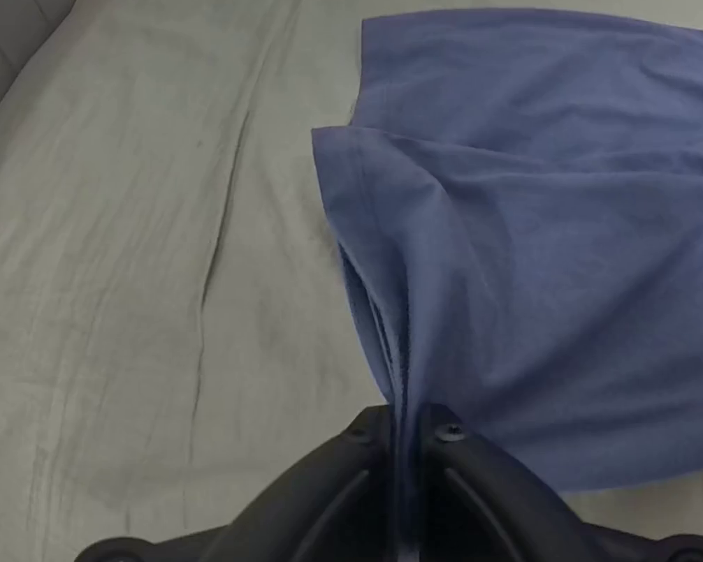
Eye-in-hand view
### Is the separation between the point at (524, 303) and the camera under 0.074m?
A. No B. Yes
A. No

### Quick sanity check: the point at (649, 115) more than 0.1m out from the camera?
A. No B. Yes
B. Yes

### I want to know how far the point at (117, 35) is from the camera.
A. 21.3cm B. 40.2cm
B. 40.2cm

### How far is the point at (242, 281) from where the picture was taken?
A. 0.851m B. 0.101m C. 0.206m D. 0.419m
C. 0.206m

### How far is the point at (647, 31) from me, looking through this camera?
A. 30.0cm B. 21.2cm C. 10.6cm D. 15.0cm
B. 21.2cm

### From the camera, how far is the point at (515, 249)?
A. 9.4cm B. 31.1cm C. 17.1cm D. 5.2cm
C. 17.1cm

